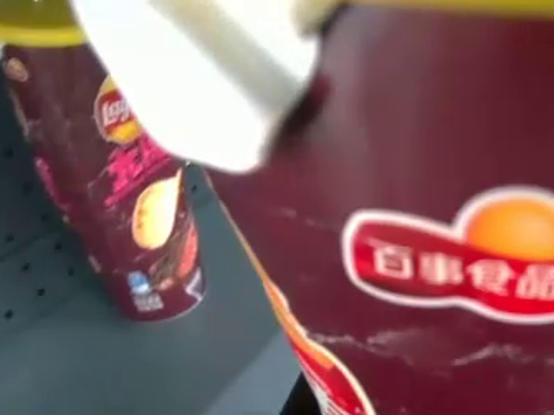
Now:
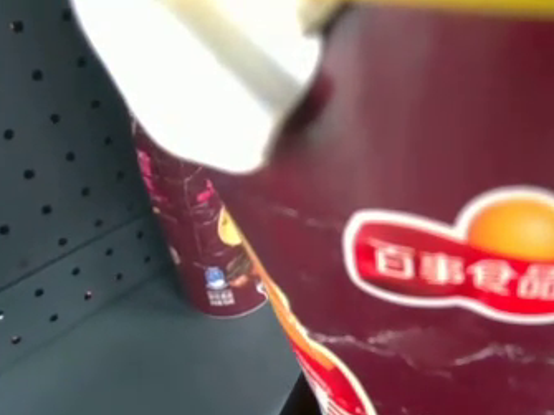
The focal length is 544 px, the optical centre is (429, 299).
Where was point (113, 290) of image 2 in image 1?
[36, 305]
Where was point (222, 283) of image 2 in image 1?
[147, 288]
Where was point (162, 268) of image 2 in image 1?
[88, 279]
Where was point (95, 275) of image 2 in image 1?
[13, 292]
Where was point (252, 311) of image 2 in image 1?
[183, 315]
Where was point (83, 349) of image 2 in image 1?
[5, 368]
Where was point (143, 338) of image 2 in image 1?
[69, 351]
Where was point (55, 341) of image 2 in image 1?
out of view
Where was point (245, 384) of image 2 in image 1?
[177, 389]
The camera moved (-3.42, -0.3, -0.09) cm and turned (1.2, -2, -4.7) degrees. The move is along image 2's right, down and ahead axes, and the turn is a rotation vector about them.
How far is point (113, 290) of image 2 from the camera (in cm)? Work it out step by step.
Match in image 1: (36, 305)
Lens distortion: too large to triangulate
Depth by eye ≈ 37.9 cm
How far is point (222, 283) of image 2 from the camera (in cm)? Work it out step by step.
Match in image 1: (147, 288)
Lens distortion: small
With the camera's turn undone = (147, 288) rotated by (-1.2, 2, 4.7) degrees = (172, 278)
Disparity in x = 172 - 222 = -50 px
Pixels from centre = 172 - 429 = -257 px
Depth = (focal length * move right - pixels from centre * move ahead) / disparity = (544 * (-3.42) - (-257) * (-0.09)) / (-50) = (-1860.48 - 23.13) / (-50) = -1883.61 / (-50) = 37.7 cm
